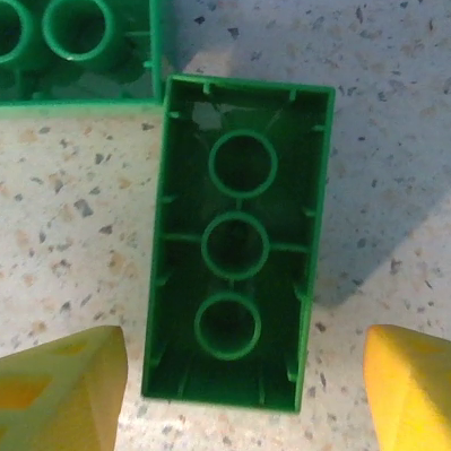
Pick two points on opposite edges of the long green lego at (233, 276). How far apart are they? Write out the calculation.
True size ≈ 6.3 cm
Opposite edges: (222, 402), (251, 81)
Size in the image = √((251 - 222)² + (402 - 81)²) = 322 px
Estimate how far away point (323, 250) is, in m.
0.107
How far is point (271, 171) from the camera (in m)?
0.084
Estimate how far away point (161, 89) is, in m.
0.082
